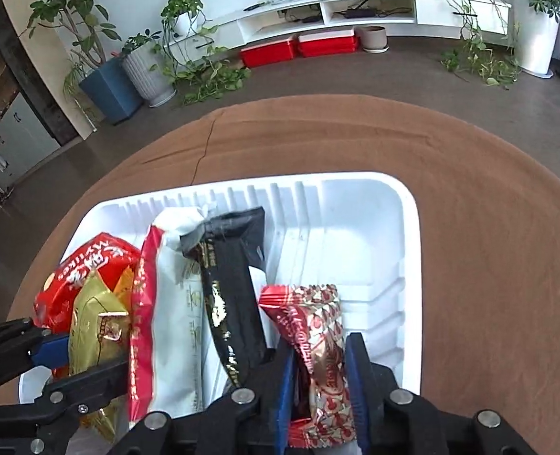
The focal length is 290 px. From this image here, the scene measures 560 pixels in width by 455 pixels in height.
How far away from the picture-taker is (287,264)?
0.542 ft

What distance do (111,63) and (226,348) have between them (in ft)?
7.992

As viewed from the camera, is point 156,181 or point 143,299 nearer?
point 143,299

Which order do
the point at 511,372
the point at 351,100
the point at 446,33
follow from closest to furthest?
1. the point at 511,372
2. the point at 351,100
3. the point at 446,33

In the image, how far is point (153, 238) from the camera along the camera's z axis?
157 millimetres

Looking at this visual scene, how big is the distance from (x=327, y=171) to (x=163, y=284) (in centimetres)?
13.5

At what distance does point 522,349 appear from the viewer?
0.309ft

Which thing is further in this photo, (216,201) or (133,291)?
(216,201)

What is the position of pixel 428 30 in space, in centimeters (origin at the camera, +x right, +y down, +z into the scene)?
(92.2, -139.4, 146.8)

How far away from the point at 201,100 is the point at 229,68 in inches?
10.86

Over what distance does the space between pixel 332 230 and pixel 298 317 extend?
7.4 cm

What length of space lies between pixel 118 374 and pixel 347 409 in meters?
0.113

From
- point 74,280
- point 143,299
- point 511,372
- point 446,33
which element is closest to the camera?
point 511,372

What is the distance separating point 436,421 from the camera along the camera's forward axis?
0.179 ft

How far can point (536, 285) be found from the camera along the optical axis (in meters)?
0.109

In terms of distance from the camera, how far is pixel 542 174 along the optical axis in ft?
0.485

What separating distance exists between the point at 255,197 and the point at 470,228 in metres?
0.130

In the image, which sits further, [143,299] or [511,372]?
[143,299]

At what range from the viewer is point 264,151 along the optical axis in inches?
9.70

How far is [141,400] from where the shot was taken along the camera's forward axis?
0.111m

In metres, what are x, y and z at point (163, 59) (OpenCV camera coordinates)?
(-0.837, -1.187, 1.690)

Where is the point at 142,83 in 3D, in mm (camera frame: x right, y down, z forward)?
(-1029, -1070, 1790)

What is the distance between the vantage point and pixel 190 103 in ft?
5.707
